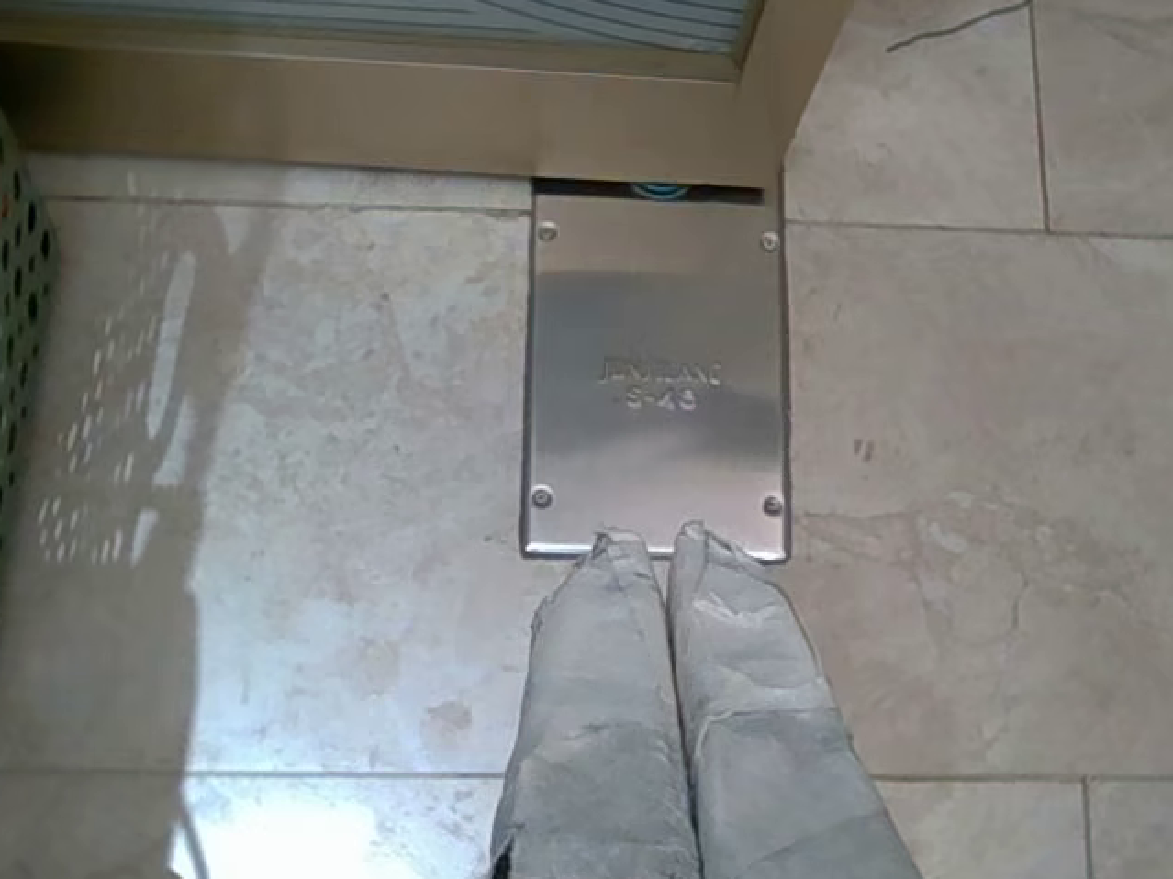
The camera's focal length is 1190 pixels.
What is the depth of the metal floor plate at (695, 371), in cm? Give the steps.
Physical span ~ 15.9 cm
Endpoints: (526, 369), (789, 373)
Span in pixels = sqrt((789 - 526)**2 + (373 - 369)**2) = 263 px
Distance from the camera = focal length * physical span / span in pixels = 1190 * 15.9 / 263 = 71.9 cm
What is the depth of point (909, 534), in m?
0.709
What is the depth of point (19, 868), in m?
0.656
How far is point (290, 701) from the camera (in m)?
0.680
